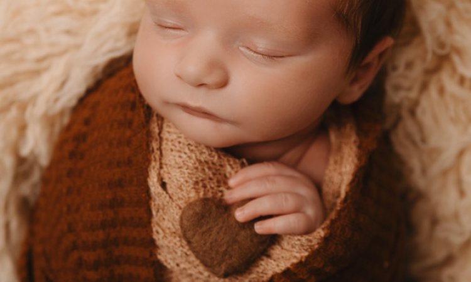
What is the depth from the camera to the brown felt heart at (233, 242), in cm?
32.4
